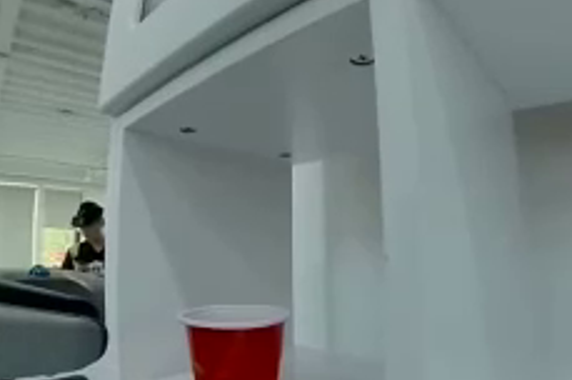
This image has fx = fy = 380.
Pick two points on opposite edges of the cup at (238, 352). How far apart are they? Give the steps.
Physical size ≈ 5.7 cm
Edge pixels: (191, 361), (282, 344)
Apparent size = √((282 - 191)² + (361 - 344)²) = 93 px
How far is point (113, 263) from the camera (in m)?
0.301
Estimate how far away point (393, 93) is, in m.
0.141
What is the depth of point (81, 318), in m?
0.160
